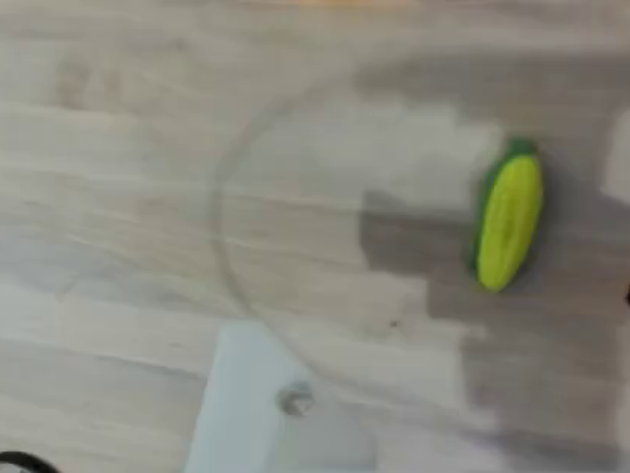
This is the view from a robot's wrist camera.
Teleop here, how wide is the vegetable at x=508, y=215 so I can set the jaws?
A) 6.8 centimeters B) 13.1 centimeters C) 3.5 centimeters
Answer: C)
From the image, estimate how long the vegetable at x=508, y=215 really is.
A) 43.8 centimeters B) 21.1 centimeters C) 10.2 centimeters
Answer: C)
